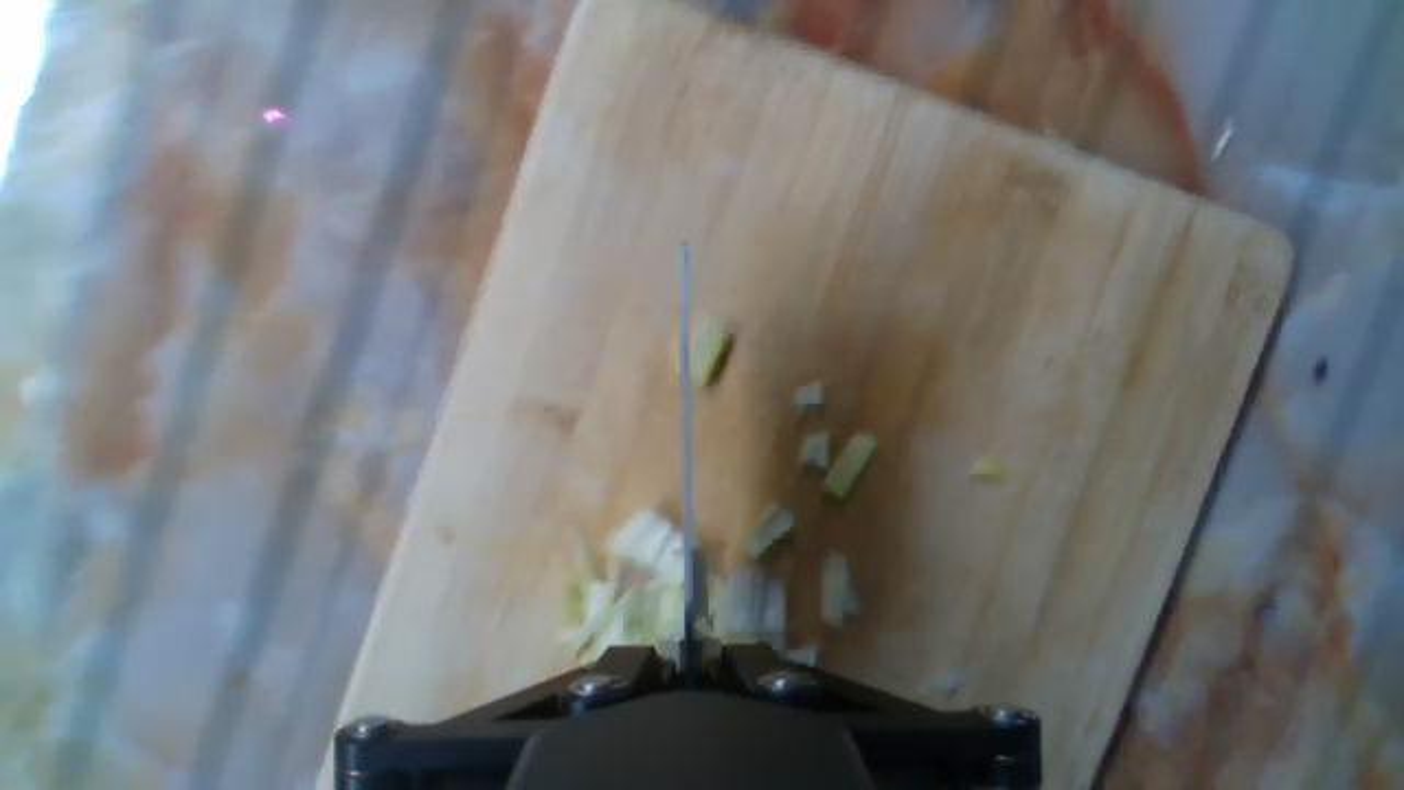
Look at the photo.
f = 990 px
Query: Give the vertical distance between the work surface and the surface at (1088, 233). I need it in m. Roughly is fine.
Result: Its height is 0.02 m.
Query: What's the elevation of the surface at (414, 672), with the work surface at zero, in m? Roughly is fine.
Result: It's 0.02 m up.
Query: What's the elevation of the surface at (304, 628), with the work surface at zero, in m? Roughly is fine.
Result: It's 0.00 m up.
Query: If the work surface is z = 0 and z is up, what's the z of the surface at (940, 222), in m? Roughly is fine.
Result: It's 0.02 m up.
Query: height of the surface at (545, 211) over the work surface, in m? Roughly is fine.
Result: Its height is 0.02 m.
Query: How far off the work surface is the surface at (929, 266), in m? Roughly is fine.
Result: Its height is 0.02 m.
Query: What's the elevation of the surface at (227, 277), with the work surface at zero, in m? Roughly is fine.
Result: Its height is 0.00 m.
